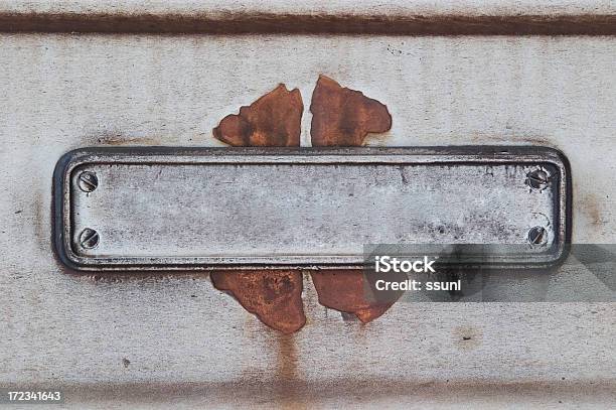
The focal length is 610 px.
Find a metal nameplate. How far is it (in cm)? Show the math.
Pixel: (304, 207)
Edges: (58, 211), (566, 198)
Size in the image = √((566 - 58)² + (211 - 198)²) = 508 px
Actual size ≈ 17.8 cm
Distance = focal length × actual size / size in the image = 610 × 17.8 / 508 = 21.4 cm
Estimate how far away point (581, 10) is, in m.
0.214
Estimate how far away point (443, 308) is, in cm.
21.6
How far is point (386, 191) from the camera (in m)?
0.213
